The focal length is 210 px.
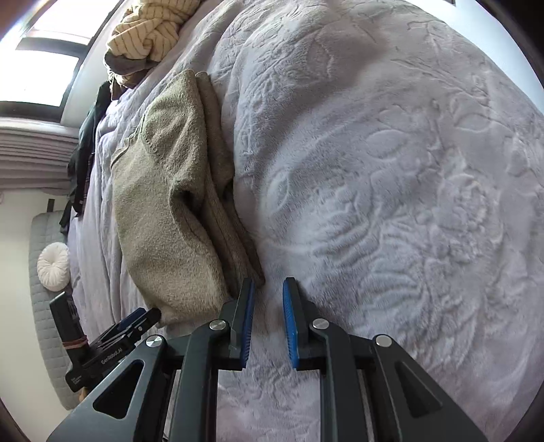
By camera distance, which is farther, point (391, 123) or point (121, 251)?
point (121, 251)

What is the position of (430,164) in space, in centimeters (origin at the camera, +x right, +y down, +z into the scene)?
(8.5, -3.5, 8.0)

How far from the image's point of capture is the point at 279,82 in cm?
11.3

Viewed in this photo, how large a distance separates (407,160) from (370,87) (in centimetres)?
4.8

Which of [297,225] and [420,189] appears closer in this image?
[420,189]

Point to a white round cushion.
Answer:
(52, 267)

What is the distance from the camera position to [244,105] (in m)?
0.136

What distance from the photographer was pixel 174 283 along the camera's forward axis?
16.8cm

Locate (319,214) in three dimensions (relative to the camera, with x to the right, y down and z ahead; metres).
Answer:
(0.028, -0.009, 0.111)

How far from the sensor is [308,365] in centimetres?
6.6

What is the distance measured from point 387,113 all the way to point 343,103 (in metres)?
0.026

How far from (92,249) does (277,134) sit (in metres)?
0.702

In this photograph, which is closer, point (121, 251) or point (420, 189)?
point (420, 189)

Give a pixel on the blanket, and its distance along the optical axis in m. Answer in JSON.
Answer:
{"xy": [390, 203], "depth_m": 0.091}

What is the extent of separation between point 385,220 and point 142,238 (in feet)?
0.698

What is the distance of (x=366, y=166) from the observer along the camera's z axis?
97 mm

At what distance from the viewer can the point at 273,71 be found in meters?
0.114

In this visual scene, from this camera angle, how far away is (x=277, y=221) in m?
0.128

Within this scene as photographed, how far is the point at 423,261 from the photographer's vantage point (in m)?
0.081
